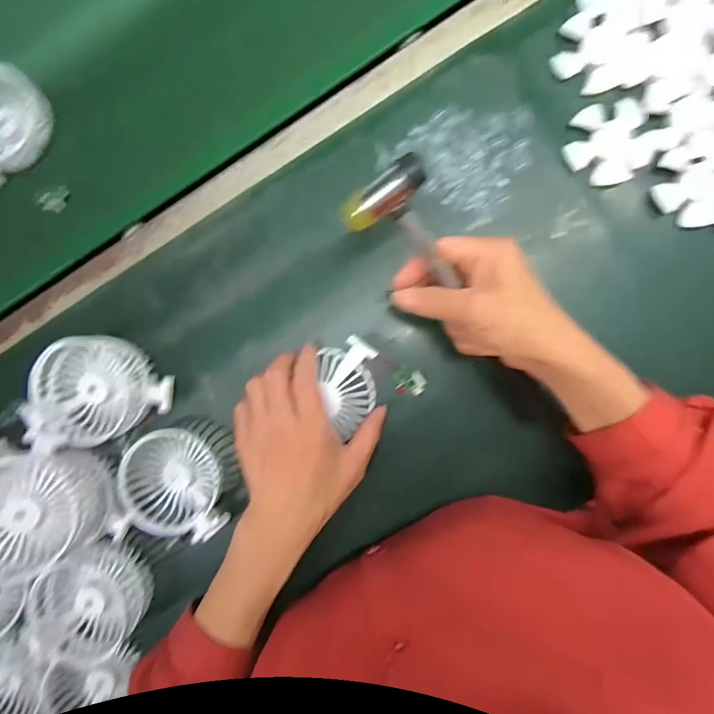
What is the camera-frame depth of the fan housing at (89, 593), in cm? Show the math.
Edge pixels: (28, 592), (153, 592)
Physical size across the line of sight: about 11.4 cm
Size in the image = 153 - 28 = 125 px
Focal length: about 440 px
Depth = focal length * physical size / size in the image = 440 * 11.4 / 125 = 40.1 cm
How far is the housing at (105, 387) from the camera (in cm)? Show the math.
Edge pixels: (18, 408), (170, 408)
Physical size across the line of sight: about 13.6 cm
Size in the image = 170 - 18 = 152 px
Depth = focal length * physical size / size in the image = 440 * 13.6 / 152 = 39.4 cm
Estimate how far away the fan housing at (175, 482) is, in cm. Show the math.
Edge pixels: (193, 421), (192, 544)
Physical size across the line of sight: about 11.5 cm
Size in the image = sqrt((193 - 192)^2 + (544 - 421)^2) = 123 px
Depth = focal length * physical size / size in the image = 440 * 11.5 / 123 = 41.1 cm
